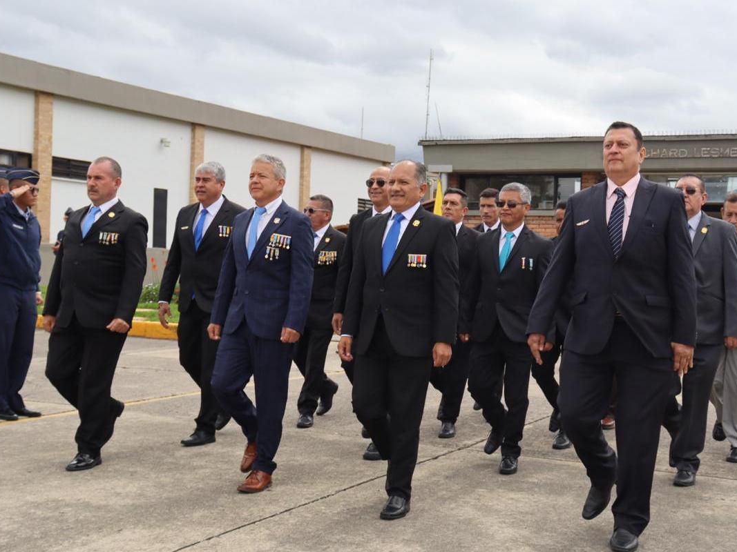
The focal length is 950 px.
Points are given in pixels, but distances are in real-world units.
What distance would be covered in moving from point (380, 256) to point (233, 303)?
1123mm

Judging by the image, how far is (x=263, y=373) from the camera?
19.7ft

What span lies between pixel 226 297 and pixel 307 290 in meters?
0.65

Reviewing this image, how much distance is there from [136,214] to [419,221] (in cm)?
222

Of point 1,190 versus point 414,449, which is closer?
point 414,449

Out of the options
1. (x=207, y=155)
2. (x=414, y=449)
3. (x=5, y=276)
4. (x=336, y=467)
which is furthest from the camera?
(x=207, y=155)

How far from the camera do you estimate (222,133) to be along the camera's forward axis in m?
34.1

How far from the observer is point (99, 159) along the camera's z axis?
7010 mm

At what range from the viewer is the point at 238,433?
775 centimetres

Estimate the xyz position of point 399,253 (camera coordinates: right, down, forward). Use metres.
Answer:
(0.18, -0.13, 5.62)

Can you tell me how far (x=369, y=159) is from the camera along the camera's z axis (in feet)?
137

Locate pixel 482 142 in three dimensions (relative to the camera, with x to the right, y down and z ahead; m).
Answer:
(3.21, -3.77, 26.85)

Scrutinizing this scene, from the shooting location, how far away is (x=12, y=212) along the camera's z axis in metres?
8.53

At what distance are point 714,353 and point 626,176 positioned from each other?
2.21 metres

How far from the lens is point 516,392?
6901mm

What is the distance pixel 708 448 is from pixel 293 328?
3.83 m

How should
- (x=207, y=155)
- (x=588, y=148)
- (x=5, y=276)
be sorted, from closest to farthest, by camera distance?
(x=5, y=276), (x=588, y=148), (x=207, y=155)

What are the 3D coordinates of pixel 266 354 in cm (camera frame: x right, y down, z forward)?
(-64, 49, 600)

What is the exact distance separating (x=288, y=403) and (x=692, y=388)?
4.19 metres

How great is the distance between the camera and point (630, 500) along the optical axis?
4.81 meters

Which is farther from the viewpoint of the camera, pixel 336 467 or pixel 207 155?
pixel 207 155

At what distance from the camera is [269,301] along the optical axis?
19.8 ft
